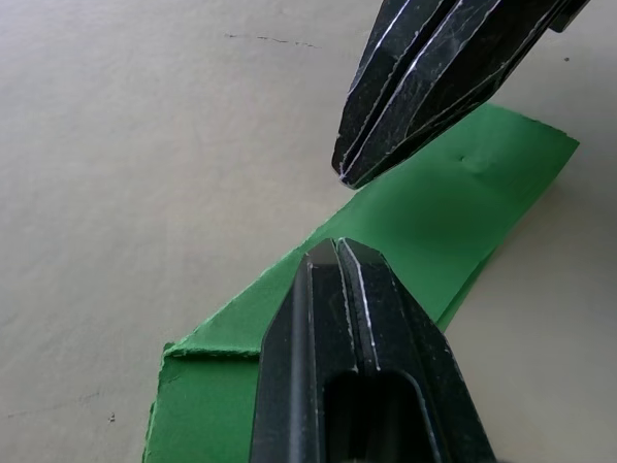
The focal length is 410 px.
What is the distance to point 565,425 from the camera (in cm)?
9.3

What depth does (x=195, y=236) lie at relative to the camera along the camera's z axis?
0.351ft

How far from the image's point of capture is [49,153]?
0.382ft

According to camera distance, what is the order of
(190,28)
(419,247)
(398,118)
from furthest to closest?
(190,28)
(419,247)
(398,118)

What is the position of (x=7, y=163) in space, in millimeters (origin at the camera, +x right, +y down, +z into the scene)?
(-86, -19, 114)

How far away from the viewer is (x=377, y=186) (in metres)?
0.119

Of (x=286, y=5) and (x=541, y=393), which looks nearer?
(x=541, y=393)

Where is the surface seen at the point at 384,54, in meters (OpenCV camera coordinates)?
(0.017, -0.040, 0.090)

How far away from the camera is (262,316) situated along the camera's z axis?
97 millimetres

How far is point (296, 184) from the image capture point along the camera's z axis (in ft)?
0.381

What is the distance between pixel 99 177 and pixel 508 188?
0.120 m

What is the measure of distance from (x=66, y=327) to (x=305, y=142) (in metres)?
0.080

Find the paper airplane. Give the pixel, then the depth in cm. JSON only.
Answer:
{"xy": [429, 212], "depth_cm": 11.7}

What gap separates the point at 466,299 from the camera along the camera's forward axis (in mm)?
107

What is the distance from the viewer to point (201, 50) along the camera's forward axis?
0.136m

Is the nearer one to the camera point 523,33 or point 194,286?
point 523,33

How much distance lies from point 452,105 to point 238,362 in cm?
7.1

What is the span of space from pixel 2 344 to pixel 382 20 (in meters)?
0.116
